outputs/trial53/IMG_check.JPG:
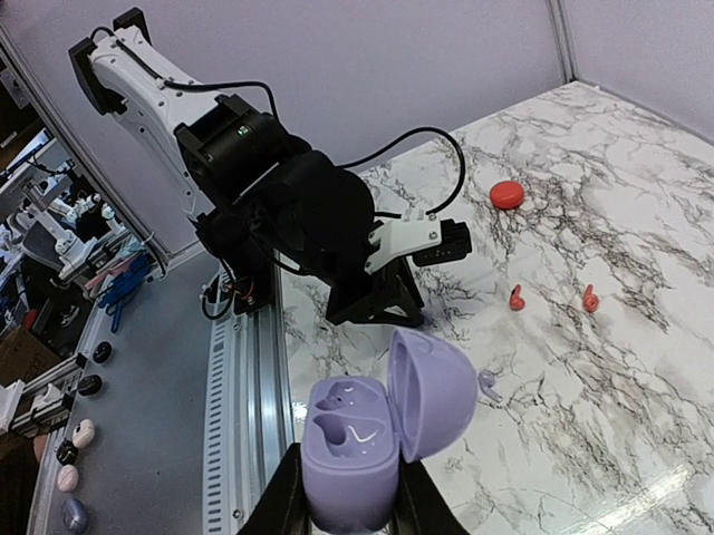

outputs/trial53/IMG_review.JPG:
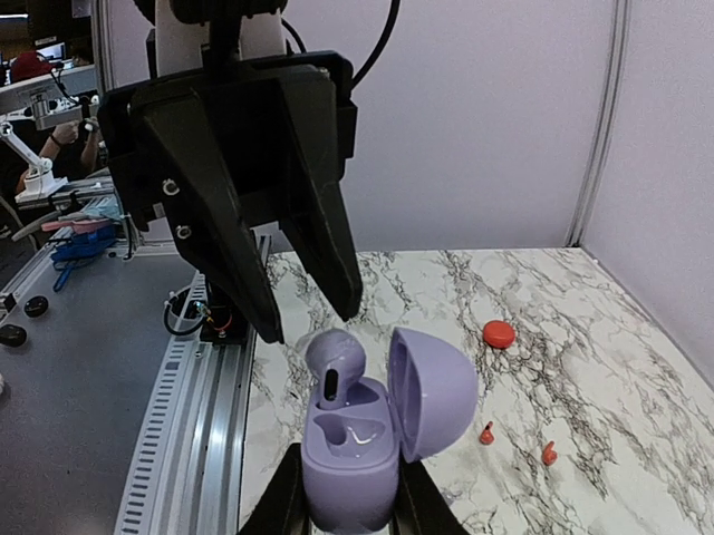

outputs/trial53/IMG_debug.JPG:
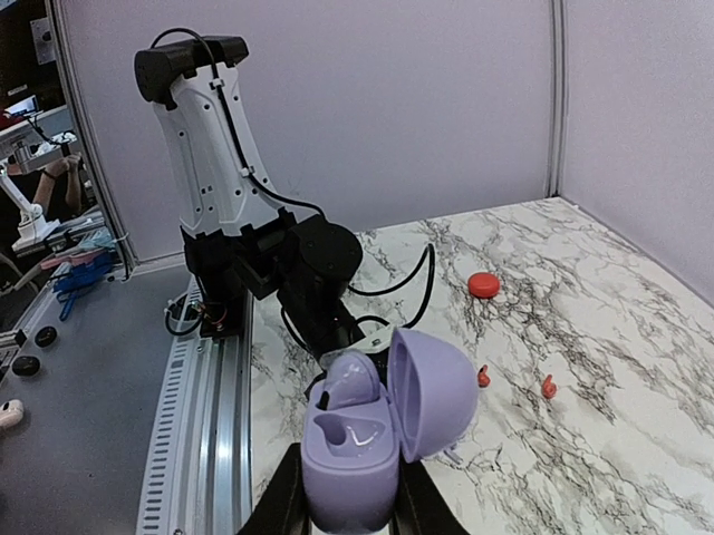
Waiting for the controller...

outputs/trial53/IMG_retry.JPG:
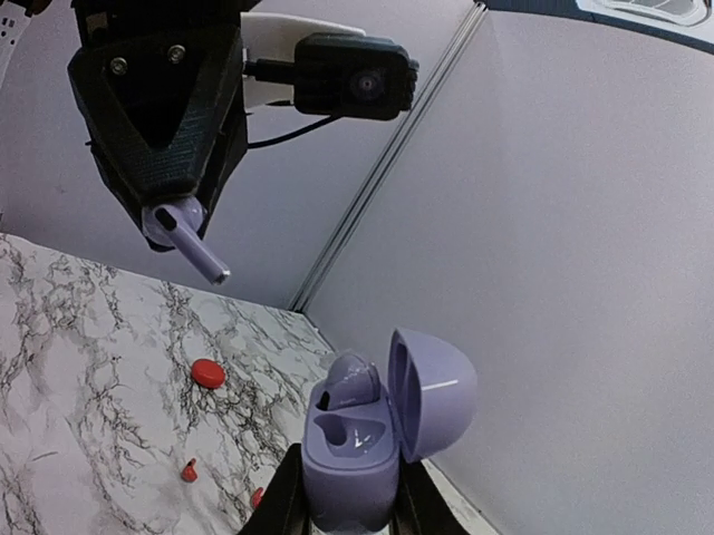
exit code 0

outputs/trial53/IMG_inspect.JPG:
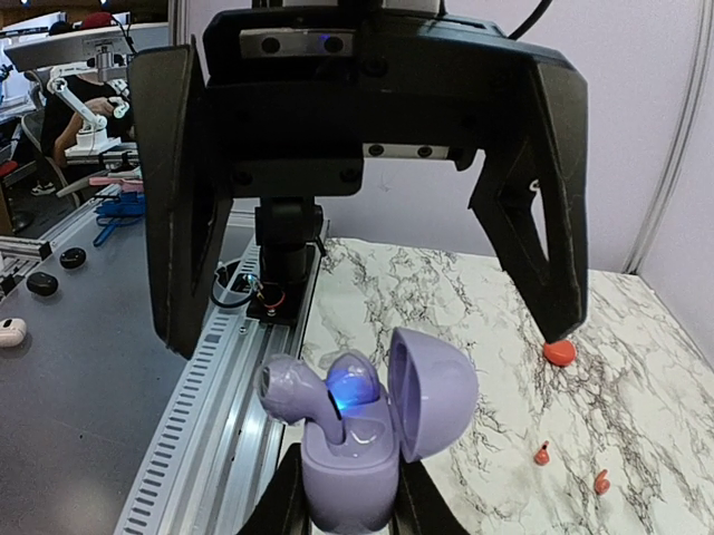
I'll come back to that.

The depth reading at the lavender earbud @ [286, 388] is 7.7 cm.
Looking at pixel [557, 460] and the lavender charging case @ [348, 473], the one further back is pixel [557, 460].
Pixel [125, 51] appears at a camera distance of 65.1 cm.
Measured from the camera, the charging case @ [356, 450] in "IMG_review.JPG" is 7.2 cm away.
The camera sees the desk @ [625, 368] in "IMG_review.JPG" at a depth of 46.6 cm.
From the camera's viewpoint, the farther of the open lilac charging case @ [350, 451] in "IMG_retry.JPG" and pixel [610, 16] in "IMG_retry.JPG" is pixel [610, 16] in "IMG_retry.JPG".
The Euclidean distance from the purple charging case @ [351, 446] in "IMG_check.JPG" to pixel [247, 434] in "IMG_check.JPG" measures 37.7 cm.
